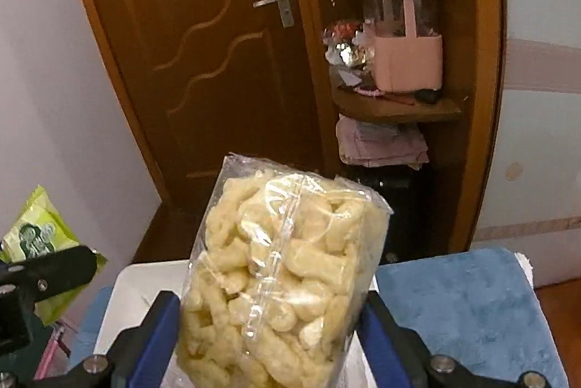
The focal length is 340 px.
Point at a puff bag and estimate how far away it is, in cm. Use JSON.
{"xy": [284, 297], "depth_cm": 10.2}
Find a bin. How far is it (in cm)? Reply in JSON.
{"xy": [118, 314], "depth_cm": 38.0}
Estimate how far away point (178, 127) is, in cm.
145.7
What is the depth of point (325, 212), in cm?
10.6
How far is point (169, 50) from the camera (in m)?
1.220
